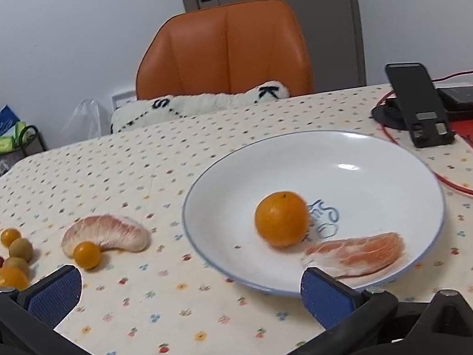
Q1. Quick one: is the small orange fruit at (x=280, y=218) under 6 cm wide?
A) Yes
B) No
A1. A) Yes

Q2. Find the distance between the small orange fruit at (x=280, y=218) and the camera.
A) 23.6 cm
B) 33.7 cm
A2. A) 23.6 cm

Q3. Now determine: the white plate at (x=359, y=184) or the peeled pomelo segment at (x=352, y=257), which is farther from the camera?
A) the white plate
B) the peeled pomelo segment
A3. A) the white plate

